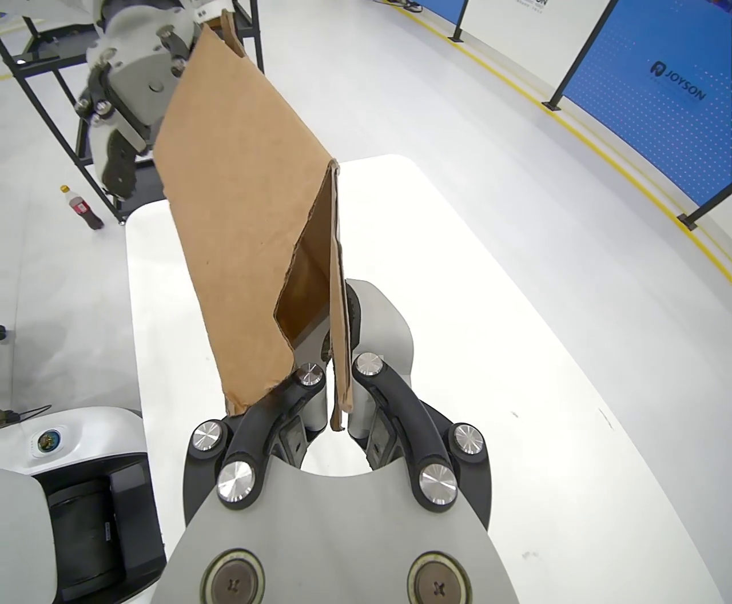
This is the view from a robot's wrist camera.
### Depth of the tabletop seen at [485, 342] from the viewer?
42 cm

### Could you estimate how far the point at [623, 193] is from the camera?
171 cm

### What's the distance to the point at [464, 199] from the camera position?
159 cm

### Which one is less deep in the scene, the point at [424, 265] or the point at [532, 256]?
the point at [424, 265]

### Estimate depth: the point at [636, 322].
126 cm

